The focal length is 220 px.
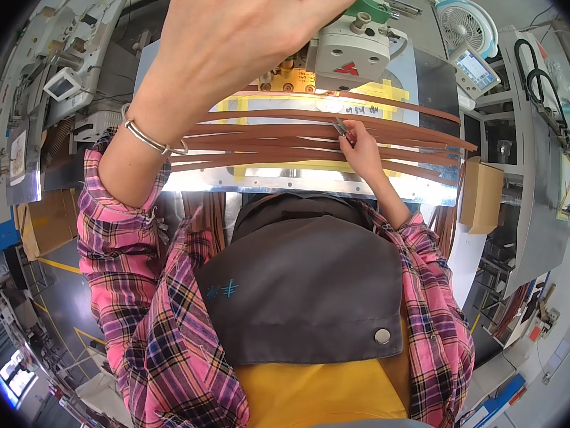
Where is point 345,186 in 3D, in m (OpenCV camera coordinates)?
(0.138, -0.065, 0.489)

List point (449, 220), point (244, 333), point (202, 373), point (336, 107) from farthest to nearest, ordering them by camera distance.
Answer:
point (449, 220) > point (336, 107) > point (244, 333) > point (202, 373)

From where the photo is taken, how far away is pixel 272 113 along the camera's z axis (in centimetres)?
45.8

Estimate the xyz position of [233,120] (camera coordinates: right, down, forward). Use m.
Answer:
(-0.118, -0.210, 0.455)

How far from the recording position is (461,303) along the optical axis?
3.239 feet

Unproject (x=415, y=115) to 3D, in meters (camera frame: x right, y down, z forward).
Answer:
(0.333, -0.256, 0.449)

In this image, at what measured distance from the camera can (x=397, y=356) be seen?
152 millimetres

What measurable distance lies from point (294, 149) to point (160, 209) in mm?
576

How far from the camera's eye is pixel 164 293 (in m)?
0.16

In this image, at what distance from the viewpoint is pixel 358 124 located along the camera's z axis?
384 millimetres

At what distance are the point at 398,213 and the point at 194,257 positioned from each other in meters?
0.37

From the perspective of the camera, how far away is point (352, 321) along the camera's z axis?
0.18 meters

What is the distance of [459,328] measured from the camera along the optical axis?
0.17 meters

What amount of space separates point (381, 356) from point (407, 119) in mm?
524

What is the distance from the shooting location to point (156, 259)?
0.24 m

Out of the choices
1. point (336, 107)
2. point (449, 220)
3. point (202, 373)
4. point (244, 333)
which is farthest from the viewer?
point (449, 220)

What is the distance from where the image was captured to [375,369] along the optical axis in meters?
0.15

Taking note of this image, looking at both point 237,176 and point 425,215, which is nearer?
point 237,176

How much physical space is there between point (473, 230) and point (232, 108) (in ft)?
3.88

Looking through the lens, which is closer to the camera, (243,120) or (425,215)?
(243,120)

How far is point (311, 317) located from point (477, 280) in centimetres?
247.0

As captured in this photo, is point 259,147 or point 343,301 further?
point 259,147

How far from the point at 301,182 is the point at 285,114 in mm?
160
